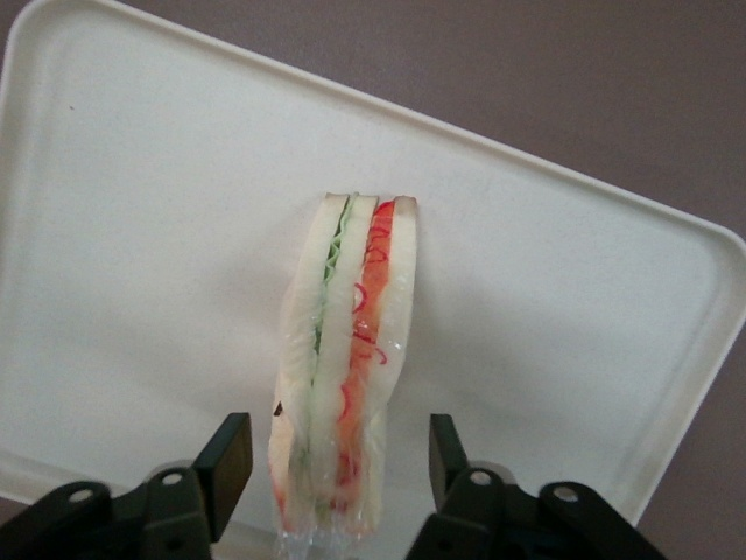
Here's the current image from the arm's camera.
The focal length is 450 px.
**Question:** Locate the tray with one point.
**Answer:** (140, 233)

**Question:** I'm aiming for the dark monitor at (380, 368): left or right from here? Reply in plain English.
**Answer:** I don't see any dark monitor in this image.

